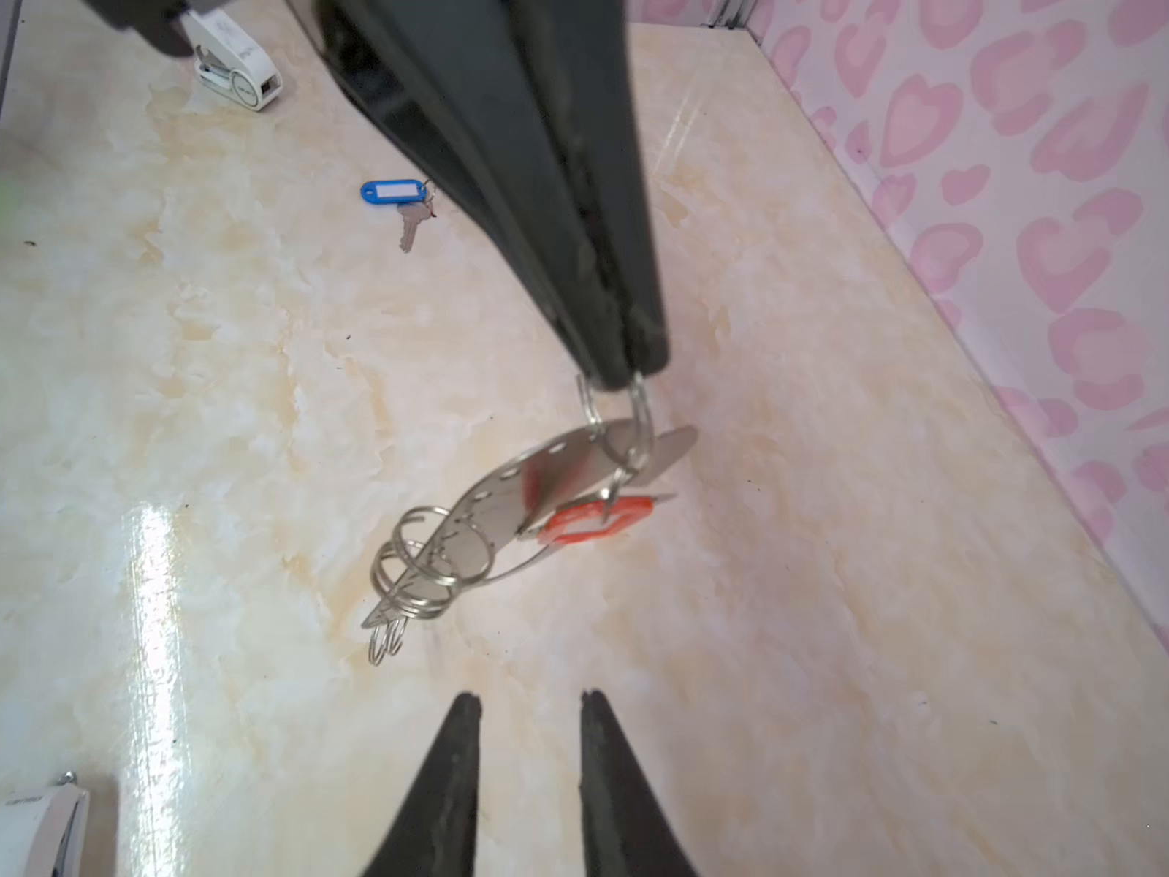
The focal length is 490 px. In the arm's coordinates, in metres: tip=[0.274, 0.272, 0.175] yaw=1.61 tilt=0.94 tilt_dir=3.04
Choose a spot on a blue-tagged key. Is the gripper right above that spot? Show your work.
Blue-tagged key: at (383, 190)
Where the gripper would land: (461, 707)
Offset right in the picture ≈ -0.074 m
Offset up in the picture ≈ 0.324 m
Picture right, in the arm's axes = (cos(yaw), sin(yaw)) = (cos(1.61), sin(1.61)) = (-0.039, 0.999)
Picture up, in the arm's axes = (-sin(yaw), cos(yaw)) = (-0.999, -0.039)
Move = offset right * picture right + offset up * picture up = -0.074 * (-0.039, 0.999) + 0.324 * (-0.999, -0.039) = (-0.321, -0.087) m
New position = tip + move = (0.274, 0.272) + (-0.321, -0.087) = (-0.047, 0.185) m
Distance to move = sqrt((-0.321)^2 + (-0.087)^2) = 0.333 m
Lined up (within 0.02 m)? 0.333 >= 0.02, so no
